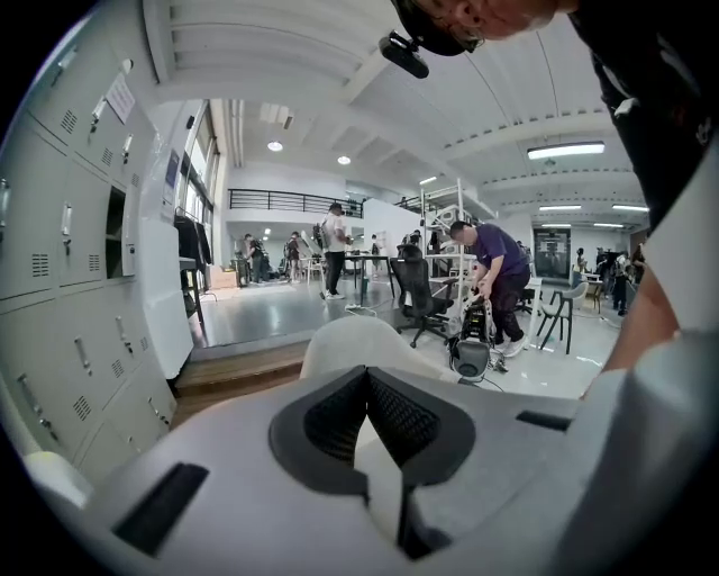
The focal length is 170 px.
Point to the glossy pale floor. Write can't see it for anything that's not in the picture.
(270, 315)
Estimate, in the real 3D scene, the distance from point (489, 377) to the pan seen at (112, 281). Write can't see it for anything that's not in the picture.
can't see it
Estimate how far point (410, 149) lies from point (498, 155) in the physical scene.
Roughly 1.76 metres.
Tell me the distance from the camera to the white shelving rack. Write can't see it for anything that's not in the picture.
Roughly 2.03 metres.
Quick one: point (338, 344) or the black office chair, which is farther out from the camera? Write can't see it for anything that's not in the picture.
The black office chair.
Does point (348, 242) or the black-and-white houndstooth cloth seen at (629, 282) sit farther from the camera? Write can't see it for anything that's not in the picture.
can't see it
